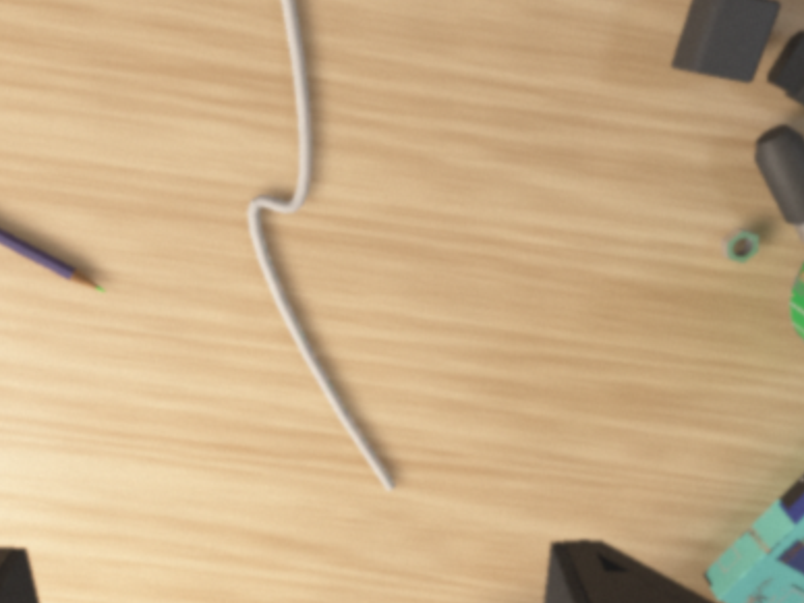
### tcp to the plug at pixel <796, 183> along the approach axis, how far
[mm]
234 mm

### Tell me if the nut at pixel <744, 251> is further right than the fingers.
yes

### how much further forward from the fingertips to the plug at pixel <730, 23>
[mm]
226 mm

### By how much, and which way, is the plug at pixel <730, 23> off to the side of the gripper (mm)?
right 143 mm

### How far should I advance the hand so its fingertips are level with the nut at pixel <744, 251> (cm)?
25.1 cm

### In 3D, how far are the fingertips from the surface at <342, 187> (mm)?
255 mm

